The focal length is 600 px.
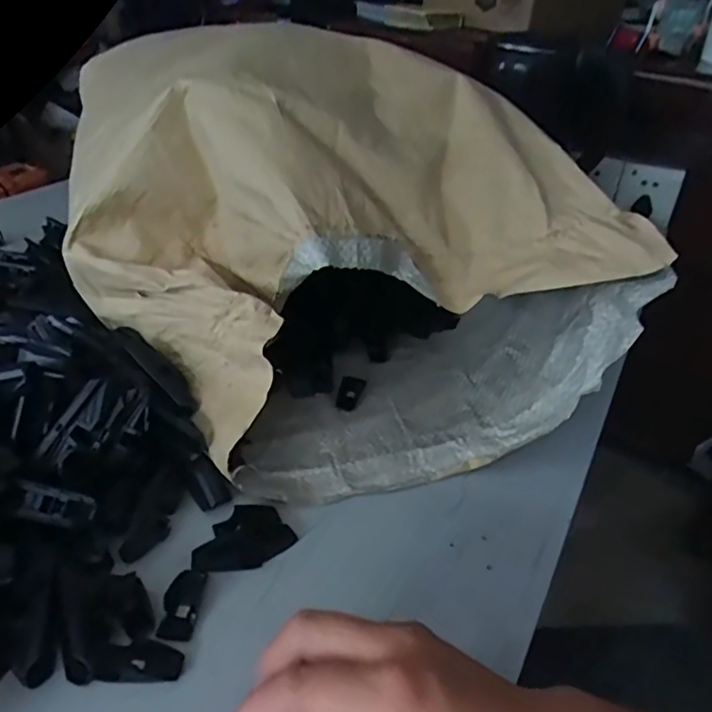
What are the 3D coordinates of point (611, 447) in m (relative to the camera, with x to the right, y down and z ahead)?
(0.516, 0.185, 1.207)

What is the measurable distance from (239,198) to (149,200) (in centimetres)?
9.2

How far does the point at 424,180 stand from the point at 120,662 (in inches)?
14.35

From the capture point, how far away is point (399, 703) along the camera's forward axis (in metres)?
0.23

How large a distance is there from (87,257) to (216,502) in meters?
0.21

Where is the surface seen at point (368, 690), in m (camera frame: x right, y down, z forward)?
(0.005, 0.127, 0.227)

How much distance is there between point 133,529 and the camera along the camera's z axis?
0.37 m

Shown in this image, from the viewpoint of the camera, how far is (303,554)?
1.236ft

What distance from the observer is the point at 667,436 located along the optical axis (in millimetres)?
1136

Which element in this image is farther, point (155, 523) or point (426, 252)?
point (426, 252)

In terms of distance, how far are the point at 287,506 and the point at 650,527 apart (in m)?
1.12

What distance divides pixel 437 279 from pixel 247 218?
0.15m

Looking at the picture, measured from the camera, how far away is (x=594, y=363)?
44.4cm

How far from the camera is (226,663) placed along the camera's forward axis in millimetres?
315

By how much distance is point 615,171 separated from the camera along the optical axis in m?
0.97

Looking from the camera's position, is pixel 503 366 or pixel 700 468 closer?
pixel 503 366

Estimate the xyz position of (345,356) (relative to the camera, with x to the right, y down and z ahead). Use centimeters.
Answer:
(-1.0, 0.0, 54.5)

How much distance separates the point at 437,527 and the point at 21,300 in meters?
0.42

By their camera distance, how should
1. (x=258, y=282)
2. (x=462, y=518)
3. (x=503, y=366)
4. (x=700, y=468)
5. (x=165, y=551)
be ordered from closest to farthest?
1. (x=165, y=551)
2. (x=462, y=518)
3. (x=258, y=282)
4. (x=503, y=366)
5. (x=700, y=468)

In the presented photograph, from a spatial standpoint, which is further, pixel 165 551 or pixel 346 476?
pixel 346 476

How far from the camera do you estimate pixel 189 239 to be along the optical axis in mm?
482

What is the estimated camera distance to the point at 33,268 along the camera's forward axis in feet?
2.02

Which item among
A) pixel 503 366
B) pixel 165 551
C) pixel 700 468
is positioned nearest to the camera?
pixel 165 551
